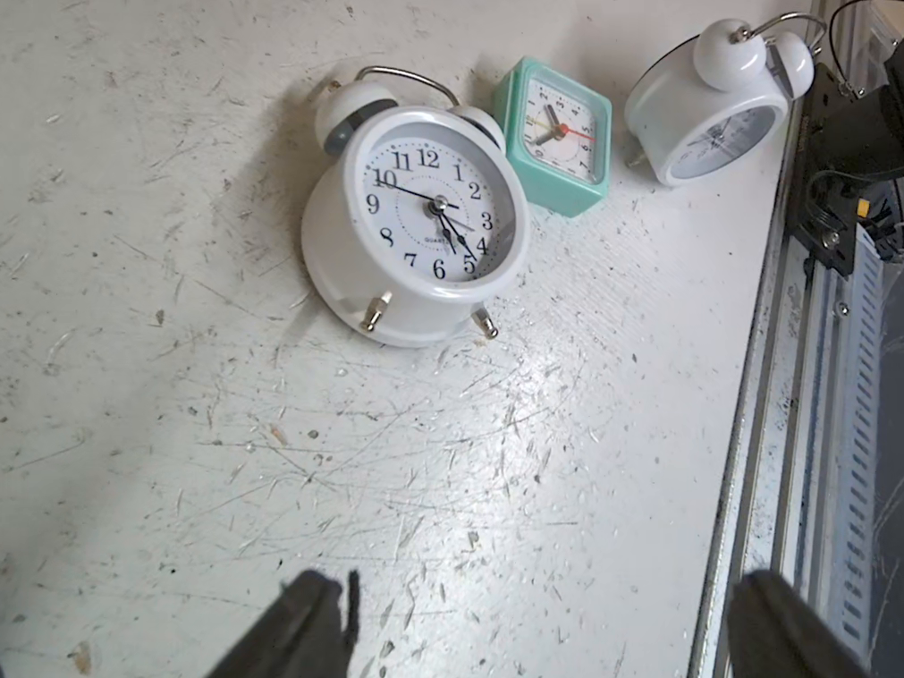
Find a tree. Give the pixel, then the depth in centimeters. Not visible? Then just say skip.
skip
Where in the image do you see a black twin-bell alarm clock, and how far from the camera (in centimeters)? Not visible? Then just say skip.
skip
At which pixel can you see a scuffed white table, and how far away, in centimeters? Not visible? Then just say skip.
(56,116), 20.9 centimetres
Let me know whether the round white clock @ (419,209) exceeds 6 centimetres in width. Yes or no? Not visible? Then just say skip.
yes
